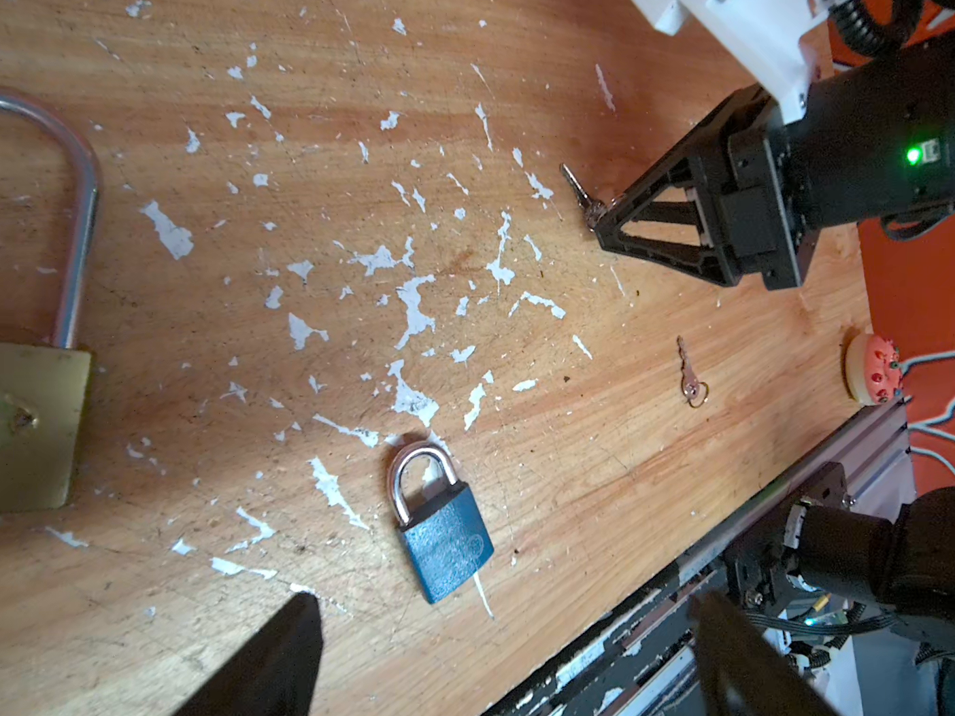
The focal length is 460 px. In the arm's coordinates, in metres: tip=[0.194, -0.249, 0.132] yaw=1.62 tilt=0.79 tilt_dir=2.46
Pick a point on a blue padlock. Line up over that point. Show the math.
Blue padlock: at (445, 534)
Spot straight below the gripper: (339, 505)
Offset right in the picture ≈ 0.042 m
Offset up in the picture ≈ -0.014 m
Picture right, in the arm's axes = (cos(yaw), sin(yaw)) = (cos(1.62), sin(1.62)) = (-0.049, 0.999)
Picture up, in the arm's axes = (-sin(yaw), cos(yaw)) = (-0.999, -0.049)
Move = offset right × picture right + offset up × picture up = 0.042 × (-0.049, 0.999) + (-0.014) × (-0.999, -0.049) = (0.012, 0.043) m
Target = tip + move = (0.194, -0.249) + (0.012, 0.043) = (0.206, -0.206) m
Distance to move = √(0.012² + 0.043²) = 0.045 m
Lined up before the move (within 0.02 m)? 0.045 ≥ 0.02, so no
